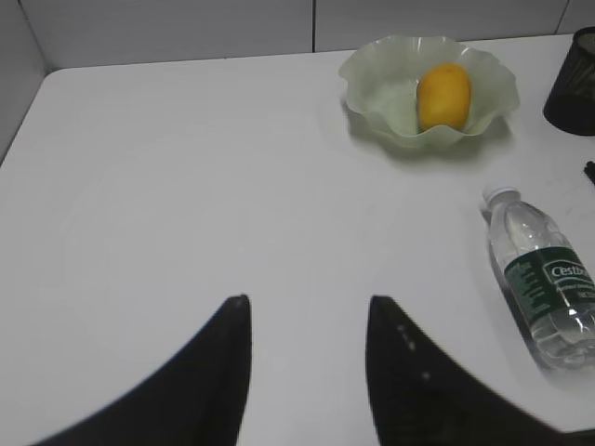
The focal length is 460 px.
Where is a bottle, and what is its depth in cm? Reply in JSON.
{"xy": [552, 287], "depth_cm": 35.1}
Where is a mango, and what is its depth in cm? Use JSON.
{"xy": [444, 87], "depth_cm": 53.6}
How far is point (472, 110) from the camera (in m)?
0.571
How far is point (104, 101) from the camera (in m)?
0.610
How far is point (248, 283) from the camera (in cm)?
41.0
